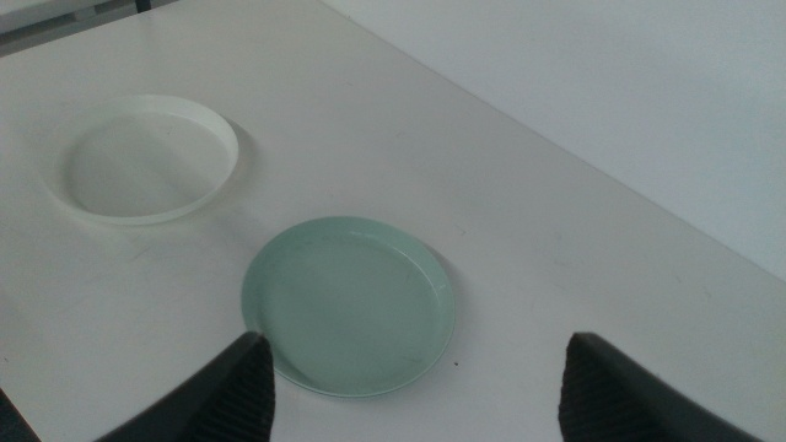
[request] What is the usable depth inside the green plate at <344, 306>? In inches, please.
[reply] 0.5 inches.
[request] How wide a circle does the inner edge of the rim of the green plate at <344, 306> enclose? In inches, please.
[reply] 6.8 inches.
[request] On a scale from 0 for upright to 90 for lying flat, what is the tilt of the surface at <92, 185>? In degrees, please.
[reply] 90°.
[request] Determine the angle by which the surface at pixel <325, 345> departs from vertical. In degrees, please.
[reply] 89°.
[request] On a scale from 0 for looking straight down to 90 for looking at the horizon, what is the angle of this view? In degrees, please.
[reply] 41°.
